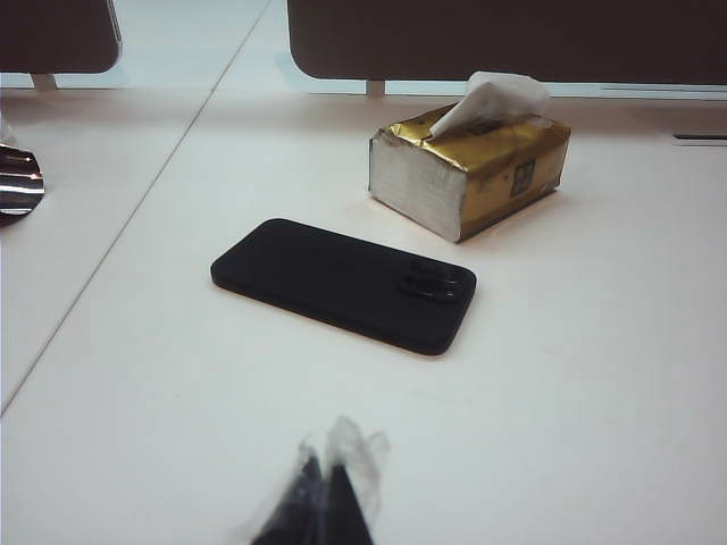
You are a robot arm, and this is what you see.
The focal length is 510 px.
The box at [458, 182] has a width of 89 mm.
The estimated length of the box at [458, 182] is 163 mm.
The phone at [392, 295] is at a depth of 312 mm.
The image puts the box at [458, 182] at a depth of 351 mm.
